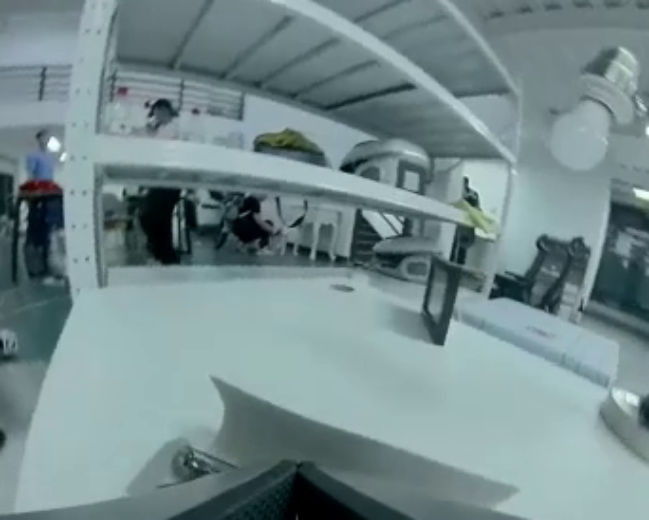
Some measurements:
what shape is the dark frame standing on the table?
it's rectangular.
depth check: point (386, 435) beyond the small metal glint at pixel (192, 462)?
Yes
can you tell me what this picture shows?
it's a wide-angle view of a white table with a dark upright frame and a few other items on it, with metal shelving above, a light bulb at the upper right and people in a large room behind.
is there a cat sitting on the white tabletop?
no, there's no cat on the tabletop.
